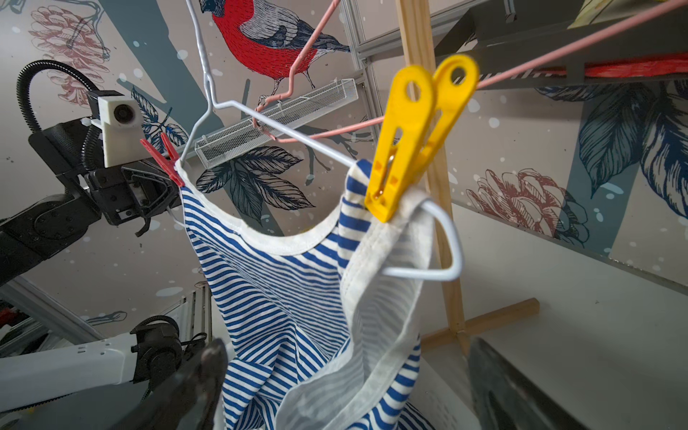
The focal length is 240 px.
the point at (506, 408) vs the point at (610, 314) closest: The point at (506, 408)
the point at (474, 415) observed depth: 10 in
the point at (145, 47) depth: 21 in
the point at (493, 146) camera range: 22 in
